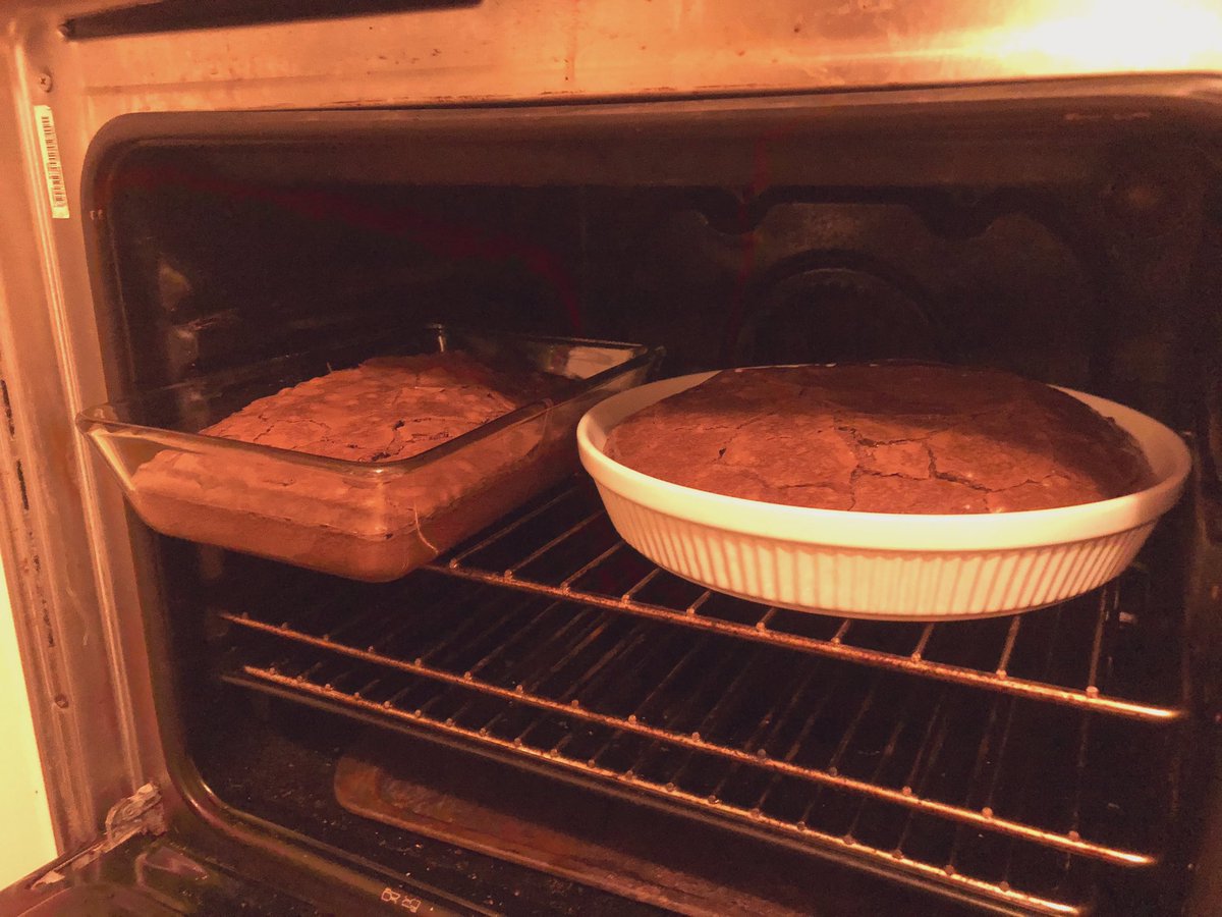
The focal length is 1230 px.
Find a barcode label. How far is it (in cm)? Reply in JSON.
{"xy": [51, 163], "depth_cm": 55.5}
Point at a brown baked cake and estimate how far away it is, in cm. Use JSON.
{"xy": [885, 440], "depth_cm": 51.0}
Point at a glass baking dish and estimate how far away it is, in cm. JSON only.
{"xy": [350, 491], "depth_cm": 52.1}
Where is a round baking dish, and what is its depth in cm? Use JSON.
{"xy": [880, 539], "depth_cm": 45.3}
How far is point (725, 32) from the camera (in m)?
0.421
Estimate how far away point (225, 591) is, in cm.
64.7
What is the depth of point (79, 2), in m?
0.519
